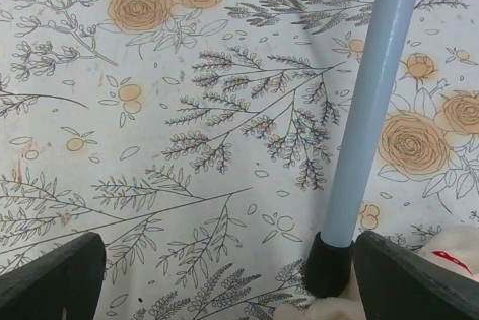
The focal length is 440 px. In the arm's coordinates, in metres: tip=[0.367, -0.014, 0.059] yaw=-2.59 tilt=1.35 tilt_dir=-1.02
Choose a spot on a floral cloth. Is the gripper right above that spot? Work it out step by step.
Floral cloth: pixel (87, 85)
Spot straight below the gripper: (226, 284)
Gap right in the image: about -0.080 m
Gap up in the image: about 0.111 m
Image right, in the arm's axes = (cos(yaw), sin(yaw)) = (cos(-2.59), sin(-2.59)) = (-0.852, -0.524)
Image up, in the arm's axes = (-sin(yaw), cos(yaw)) = (0.524, -0.852)
Move = gap right * image right + gap up * image up = -0.080 * (-0.852, -0.524) + 0.111 * (0.524, -0.852) = (0.126, -0.053) m
Goal = tip + move = (0.367, -0.014) + (0.126, -0.053) = (0.493, -0.067) m
Distance to move = sqrt(0.126^2 + (-0.053)^2) = 0.137 m
Lined up (within 0.02 m)? 0.137 >= 0.02, so no
